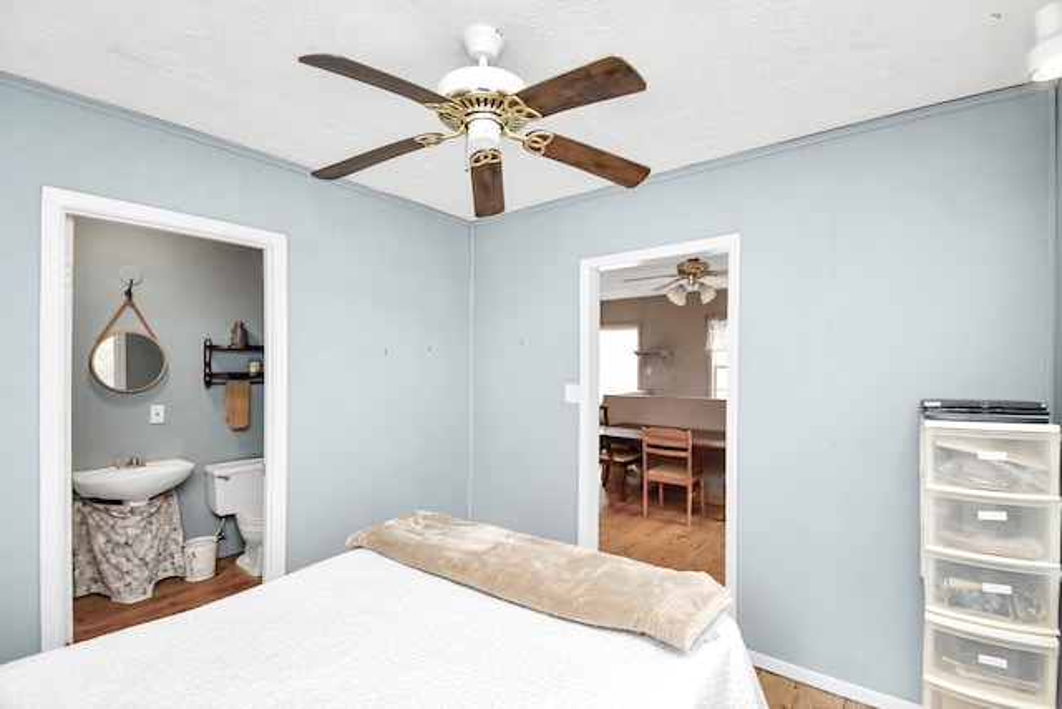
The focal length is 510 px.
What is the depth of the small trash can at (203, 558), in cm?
319.7
